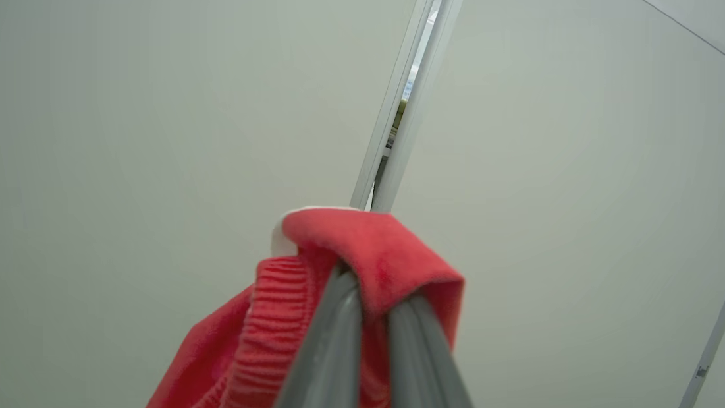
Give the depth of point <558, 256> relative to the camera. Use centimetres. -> 66.8 centimetres
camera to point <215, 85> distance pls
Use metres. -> 0.513 metres
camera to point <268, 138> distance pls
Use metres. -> 0.539 metres
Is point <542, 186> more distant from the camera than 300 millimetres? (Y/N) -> Y
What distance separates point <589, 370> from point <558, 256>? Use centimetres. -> 32.1 centimetres
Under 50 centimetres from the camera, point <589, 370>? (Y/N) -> N
